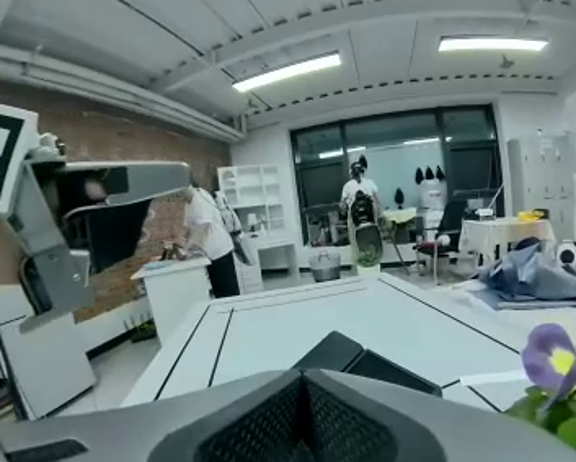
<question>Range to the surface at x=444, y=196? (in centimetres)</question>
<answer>Approximately 363.9 cm</answer>
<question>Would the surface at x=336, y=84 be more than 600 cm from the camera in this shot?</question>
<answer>No</answer>
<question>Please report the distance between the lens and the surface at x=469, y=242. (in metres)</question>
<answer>Approximately 2.426 m</answer>
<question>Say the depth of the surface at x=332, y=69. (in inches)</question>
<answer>Approximately 122.2 in</answer>
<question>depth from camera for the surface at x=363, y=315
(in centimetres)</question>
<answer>Approximately 47.4 cm</answer>
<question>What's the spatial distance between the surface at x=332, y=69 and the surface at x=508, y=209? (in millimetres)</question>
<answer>Approximately 3627 mm</answer>
